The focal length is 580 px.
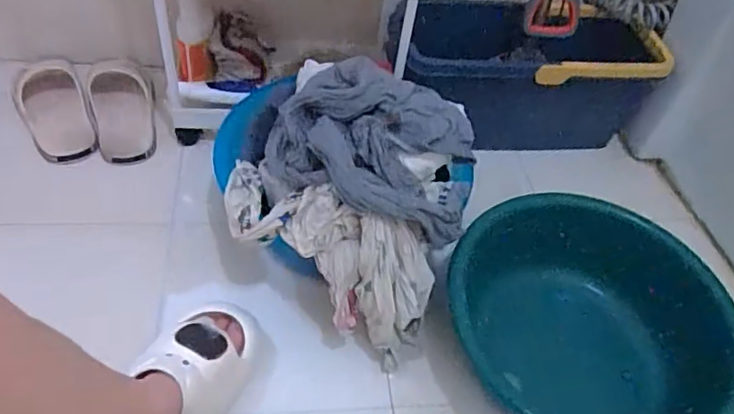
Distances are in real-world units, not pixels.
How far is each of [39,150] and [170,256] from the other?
28.7cm

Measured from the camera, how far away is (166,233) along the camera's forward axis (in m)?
0.868

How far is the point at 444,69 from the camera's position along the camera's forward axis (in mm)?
957

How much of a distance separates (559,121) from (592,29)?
0.541ft

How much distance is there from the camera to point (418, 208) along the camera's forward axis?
67.7cm

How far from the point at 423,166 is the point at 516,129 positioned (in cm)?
38.4

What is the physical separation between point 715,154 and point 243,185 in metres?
0.807

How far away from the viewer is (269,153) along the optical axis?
75.7cm

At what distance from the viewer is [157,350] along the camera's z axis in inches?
26.44

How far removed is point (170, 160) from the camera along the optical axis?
95.8cm

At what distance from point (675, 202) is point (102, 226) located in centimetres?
97.1

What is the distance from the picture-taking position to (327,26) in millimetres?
1001

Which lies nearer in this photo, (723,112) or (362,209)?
(362,209)

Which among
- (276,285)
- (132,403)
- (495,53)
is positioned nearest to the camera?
(132,403)

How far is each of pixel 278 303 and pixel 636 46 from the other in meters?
0.754

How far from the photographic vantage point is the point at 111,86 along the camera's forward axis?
1.023m

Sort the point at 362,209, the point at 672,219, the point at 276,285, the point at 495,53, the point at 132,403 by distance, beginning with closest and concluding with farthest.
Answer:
the point at 132,403 < the point at 362,209 < the point at 276,285 < the point at 495,53 < the point at 672,219

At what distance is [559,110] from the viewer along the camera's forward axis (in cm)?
102.9

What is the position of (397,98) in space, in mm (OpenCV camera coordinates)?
(36, -131, 701)

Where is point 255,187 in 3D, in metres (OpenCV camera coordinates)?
(-0.141, -0.024, 0.733)

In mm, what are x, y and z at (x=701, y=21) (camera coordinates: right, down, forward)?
(541, -301, 940)

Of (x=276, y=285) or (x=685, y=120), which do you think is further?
(x=685, y=120)

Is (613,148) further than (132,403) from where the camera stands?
Yes
